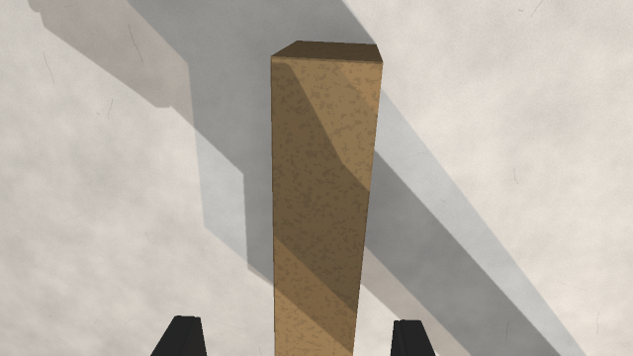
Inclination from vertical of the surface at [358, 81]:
90°
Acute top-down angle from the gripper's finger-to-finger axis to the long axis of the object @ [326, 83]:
88°
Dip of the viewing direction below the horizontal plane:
65°
